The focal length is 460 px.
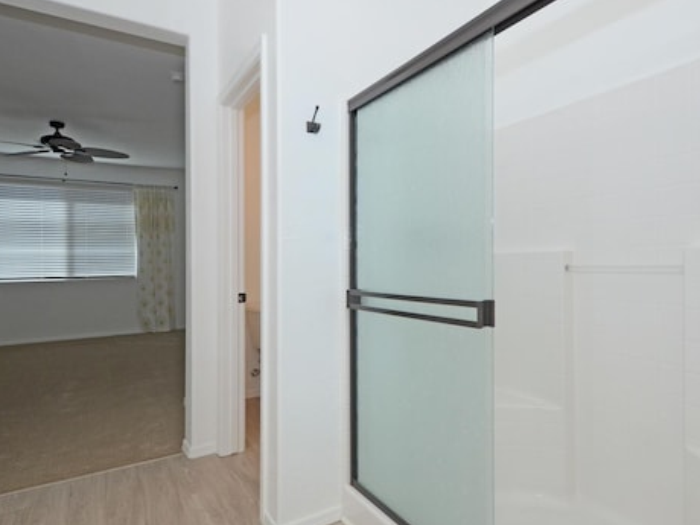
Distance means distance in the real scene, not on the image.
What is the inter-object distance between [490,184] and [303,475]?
56.1 inches

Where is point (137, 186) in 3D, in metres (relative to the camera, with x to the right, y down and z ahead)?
(-3.23, -1.17, 7.22)

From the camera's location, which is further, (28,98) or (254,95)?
(28,98)

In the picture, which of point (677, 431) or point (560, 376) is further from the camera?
point (560, 376)

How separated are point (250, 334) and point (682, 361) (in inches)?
117

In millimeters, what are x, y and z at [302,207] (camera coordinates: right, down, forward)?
(-198, -233, 1956)

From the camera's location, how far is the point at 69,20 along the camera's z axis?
2.57 metres

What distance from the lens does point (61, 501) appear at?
7.43ft

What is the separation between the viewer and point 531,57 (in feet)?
6.96

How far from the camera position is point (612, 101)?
1.80 meters

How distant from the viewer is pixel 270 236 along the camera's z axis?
1.97 m

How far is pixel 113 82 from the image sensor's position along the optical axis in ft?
13.1

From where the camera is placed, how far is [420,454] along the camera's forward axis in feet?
5.51

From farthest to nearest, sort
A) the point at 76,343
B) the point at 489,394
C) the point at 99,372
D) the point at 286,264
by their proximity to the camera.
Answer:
the point at 76,343
the point at 99,372
the point at 286,264
the point at 489,394

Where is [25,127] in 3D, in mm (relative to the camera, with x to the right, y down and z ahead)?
(-3622, -1525, 5333)

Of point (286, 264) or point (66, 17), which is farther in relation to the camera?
point (66, 17)

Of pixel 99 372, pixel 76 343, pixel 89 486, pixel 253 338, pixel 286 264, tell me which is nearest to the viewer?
pixel 286 264

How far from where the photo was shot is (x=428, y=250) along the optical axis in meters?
1.60

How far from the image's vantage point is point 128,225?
725 centimetres

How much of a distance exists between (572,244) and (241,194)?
1815 mm

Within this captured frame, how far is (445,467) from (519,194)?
1.33 meters

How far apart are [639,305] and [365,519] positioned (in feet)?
4.48

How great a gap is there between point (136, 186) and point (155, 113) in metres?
2.73
